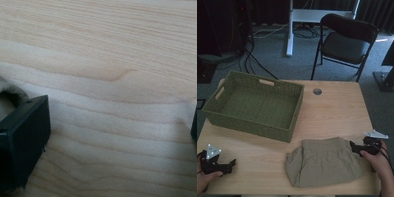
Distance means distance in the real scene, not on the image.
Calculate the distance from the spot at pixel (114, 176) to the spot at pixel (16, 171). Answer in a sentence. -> distance from the spot at pixel (114, 176) to the spot at pixel (16, 171) is roughly 0.048 m
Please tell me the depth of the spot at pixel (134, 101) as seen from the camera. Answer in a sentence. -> In camera coordinates, the spot at pixel (134, 101) has a depth of 0.109 m.
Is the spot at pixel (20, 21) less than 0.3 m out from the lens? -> Yes.
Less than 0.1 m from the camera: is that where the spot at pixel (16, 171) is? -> Yes.
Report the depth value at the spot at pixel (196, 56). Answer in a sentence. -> Along the camera's viewing axis, the spot at pixel (196, 56) is 0.124 m out.
